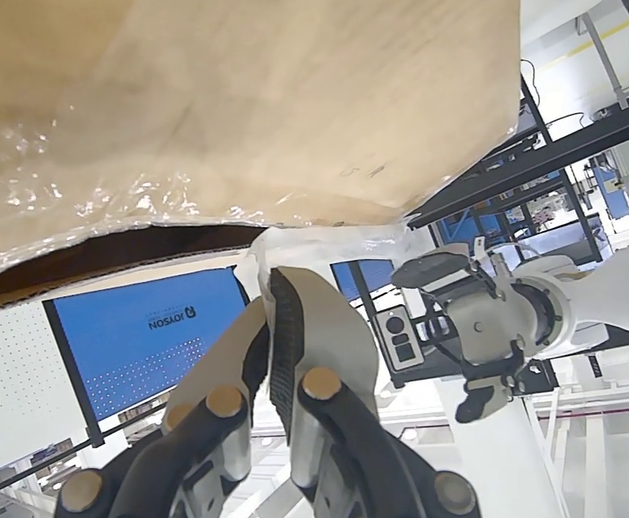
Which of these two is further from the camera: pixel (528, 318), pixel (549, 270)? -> pixel (549, 270)
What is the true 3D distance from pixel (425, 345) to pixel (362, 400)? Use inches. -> 12.3 in
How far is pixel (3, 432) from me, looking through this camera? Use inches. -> 65.3 in
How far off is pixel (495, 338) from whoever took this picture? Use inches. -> 12.4 in
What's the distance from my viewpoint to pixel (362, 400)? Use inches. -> 3.5 in
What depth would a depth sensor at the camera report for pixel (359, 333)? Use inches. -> 3.9 in
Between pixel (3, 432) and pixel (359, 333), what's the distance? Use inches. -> 91.8 in
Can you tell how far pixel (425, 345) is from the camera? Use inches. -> 15.0 in
